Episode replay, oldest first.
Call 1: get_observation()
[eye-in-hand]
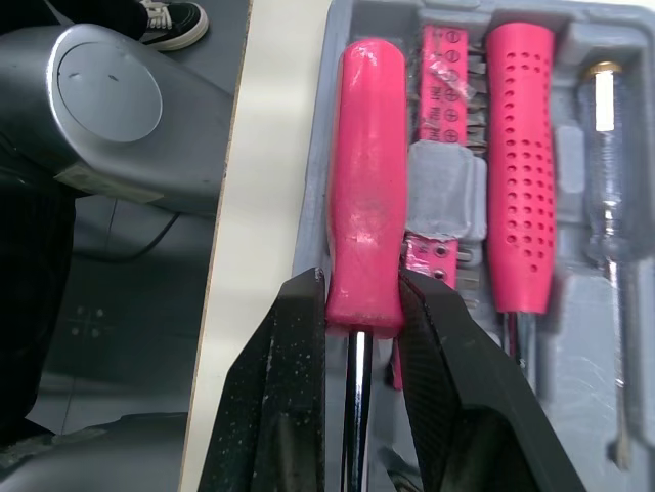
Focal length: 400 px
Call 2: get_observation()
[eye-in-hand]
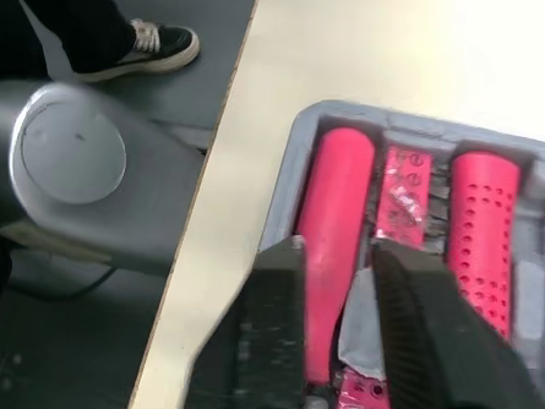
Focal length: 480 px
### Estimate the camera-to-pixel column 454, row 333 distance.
0.063 m from the camera.

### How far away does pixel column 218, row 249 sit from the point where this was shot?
Roughly 0.169 m.

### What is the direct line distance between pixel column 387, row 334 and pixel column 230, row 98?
That's roughly 0.131 m.

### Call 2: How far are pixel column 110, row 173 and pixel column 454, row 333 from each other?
Estimated: 0.241 m.

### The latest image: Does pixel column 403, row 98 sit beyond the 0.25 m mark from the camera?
no

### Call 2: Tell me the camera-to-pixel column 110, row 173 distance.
Maybe 0.273 m.

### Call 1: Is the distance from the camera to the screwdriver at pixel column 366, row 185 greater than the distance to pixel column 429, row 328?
yes

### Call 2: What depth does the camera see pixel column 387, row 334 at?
I'd say 0.084 m.

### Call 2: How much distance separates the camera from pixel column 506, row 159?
Looks like 0.160 m.

